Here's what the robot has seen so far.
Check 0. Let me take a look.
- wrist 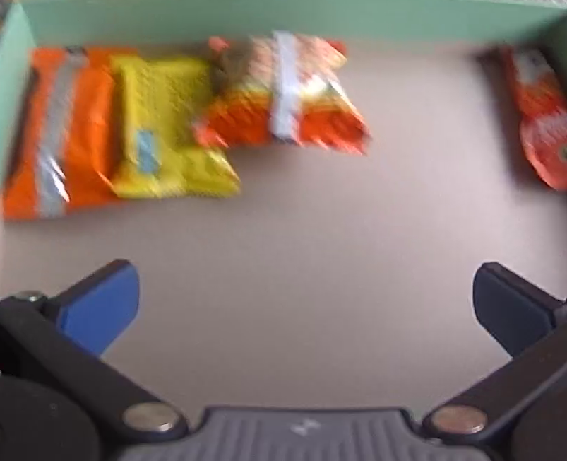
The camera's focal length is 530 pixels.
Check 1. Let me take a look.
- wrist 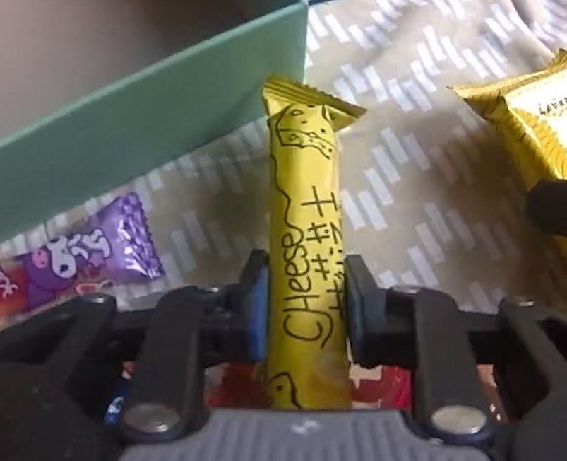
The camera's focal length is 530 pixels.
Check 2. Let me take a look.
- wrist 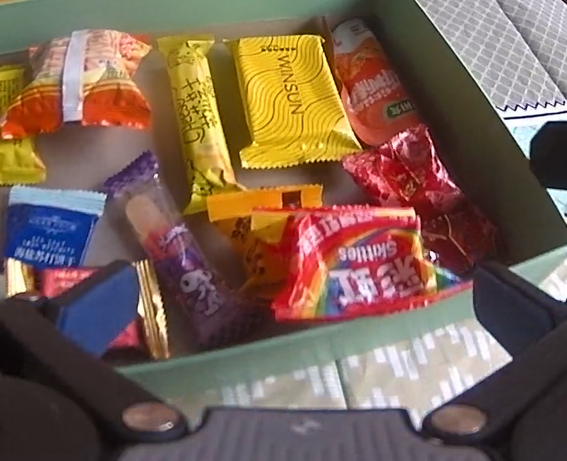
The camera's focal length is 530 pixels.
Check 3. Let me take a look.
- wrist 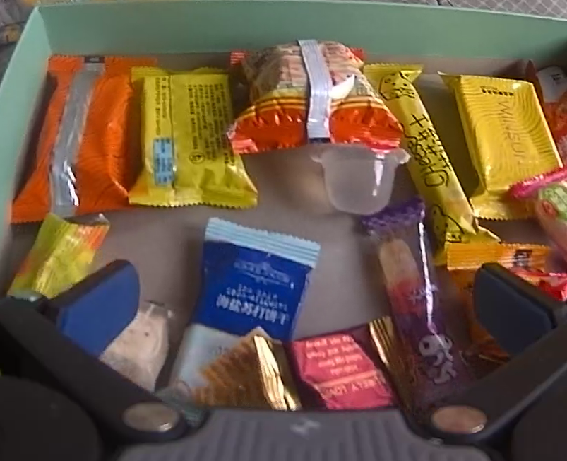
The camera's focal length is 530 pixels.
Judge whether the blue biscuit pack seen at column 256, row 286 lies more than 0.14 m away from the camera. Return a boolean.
true
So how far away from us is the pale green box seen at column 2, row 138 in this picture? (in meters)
0.232 m
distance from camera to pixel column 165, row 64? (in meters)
0.296 m
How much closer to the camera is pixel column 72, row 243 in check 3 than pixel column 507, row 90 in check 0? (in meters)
0.105 m
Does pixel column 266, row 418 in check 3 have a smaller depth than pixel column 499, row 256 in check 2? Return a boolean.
true
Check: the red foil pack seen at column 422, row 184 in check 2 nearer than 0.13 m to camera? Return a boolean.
false
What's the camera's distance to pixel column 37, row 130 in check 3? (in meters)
0.272 m
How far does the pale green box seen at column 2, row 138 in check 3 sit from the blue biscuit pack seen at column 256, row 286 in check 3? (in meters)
0.144 m
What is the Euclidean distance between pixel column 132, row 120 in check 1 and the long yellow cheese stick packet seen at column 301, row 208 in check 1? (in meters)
0.063 m
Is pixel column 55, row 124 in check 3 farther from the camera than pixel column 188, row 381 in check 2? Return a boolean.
true
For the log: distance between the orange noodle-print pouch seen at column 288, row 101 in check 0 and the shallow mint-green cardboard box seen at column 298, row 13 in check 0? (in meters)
0.081 m
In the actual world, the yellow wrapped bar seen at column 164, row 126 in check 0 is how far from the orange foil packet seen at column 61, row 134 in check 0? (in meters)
0.056 m
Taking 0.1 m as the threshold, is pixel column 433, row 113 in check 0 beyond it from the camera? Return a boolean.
true
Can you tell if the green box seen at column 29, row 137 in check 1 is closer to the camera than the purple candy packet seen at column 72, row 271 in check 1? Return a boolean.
true
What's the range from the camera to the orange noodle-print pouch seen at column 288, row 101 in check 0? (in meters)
0.246 m
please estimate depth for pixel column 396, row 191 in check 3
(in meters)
0.272 m
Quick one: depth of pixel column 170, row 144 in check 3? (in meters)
0.255 m
